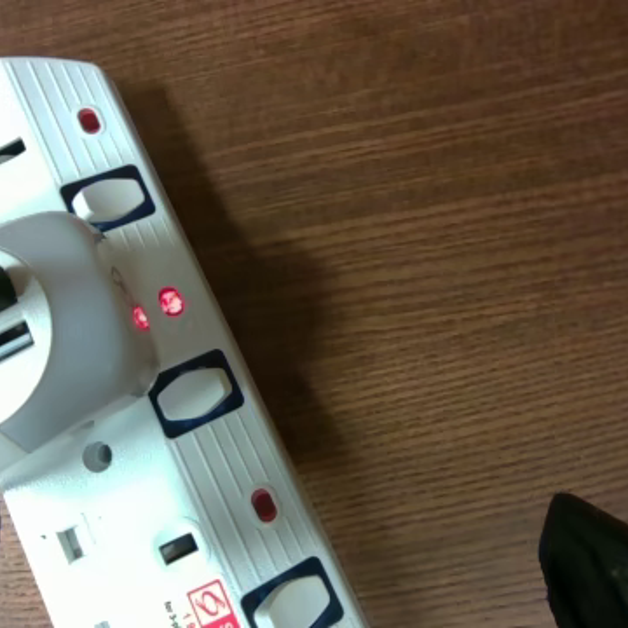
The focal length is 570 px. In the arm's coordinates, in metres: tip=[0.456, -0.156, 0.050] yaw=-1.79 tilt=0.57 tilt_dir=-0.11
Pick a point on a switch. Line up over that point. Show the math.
Switch: pixel (307, 602)
Going straight down, the gripper lands at: (281, 482)
Error right in the picture ~ 0.006 m
Error up in the picture ~ -0.026 m
Picture right, in the arm's axes = (cos(yaw), sin(yaw)) = (cos(-1.79), sin(-1.79)) = (-0.217, -0.976)
Picture up, in the arm's axes = (-sin(yaw), cos(yaw)) = (0.976, -0.217)
Move = error right * picture right + error up * picture up = 0.006 * (-0.217, -0.976) + (-0.026) * (0.976, -0.217) = (-0.027, 0.000) m
Goal = tip + move = (0.456, -0.156) + (-0.027, 0.000) = (0.429, -0.156) m
Distance to move = sqrt((-0.027)**2 + 0.000**2) = 0.027 m
Lined up already (within 0.02 m)? 0.027 >= 0.02, so no
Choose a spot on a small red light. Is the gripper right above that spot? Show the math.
Small red light: pixel (88, 116)
Going straight down, the gripper lands at: (281, 482)
Error right in the picture ~ -0.052 m
Error up in the picture ~ 0.093 m
Picture right, in the arm's axes = (cos(yaw), sin(yaw)) = (cos(-1.79), sin(-1.79)) = (-0.217, -0.976)
Picture up, in the arm's axes = (-sin(yaw), cos(yaw)) = (0.976, -0.217)
Move = error right * picture right + error up * picture up = -0.052 * (-0.217, -0.976) + 0.093 * (0.976, -0.217) = (0.102, 0.031) m
Goal = tip + move = (0.456, -0.156) + (0.102, 0.031) = (0.558, -0.125) m
Distance to move = sqrt(0.102**2 + 0.031**2) = 0.107 m
Lined up (within 0.02 m)? 0.107 >= 0.02, so no
